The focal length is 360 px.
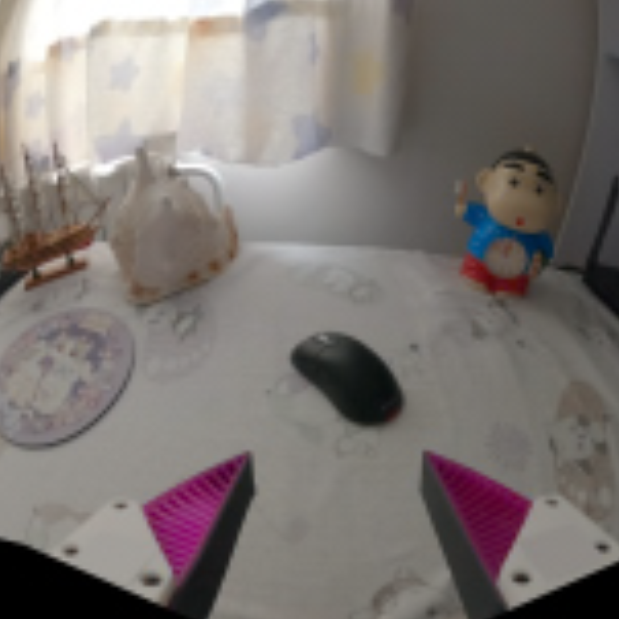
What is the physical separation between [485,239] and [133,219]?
0.491 metres

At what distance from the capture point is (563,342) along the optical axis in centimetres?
41.3

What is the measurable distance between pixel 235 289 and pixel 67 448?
0.991ft

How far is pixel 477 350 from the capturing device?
399 millimetres

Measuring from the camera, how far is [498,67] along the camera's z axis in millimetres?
546

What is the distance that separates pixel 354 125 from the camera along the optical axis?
2.128 ft

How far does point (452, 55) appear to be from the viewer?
550 millimetres

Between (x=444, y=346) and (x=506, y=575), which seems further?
(x=444, y=346)

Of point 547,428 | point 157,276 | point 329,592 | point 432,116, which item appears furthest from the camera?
point 432,116

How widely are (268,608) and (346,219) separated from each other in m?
0.759

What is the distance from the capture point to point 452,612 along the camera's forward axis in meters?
0.169

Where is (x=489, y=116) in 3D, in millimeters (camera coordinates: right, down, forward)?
(376, -422, 618)

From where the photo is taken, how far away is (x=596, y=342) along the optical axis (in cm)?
41.4

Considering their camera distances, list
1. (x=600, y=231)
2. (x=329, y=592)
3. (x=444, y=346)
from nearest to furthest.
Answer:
1. (x=329, y=592)
2. (x=444, y=346)
3. (x=600, y=231)

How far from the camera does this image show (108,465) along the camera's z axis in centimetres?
25.9

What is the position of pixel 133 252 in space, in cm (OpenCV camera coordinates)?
(-23.5, -7.7, 43.2)

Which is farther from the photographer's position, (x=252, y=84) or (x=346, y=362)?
(x=252, y=84)

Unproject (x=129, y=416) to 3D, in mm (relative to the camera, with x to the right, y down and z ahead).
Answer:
(-177, 100, 305)

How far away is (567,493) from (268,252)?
52.7 centimetres

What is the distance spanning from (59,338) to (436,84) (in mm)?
792

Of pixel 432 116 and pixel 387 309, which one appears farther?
pixel 432 116

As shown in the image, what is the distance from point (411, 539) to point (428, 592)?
1.91 inches

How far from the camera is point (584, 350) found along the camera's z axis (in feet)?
1.312
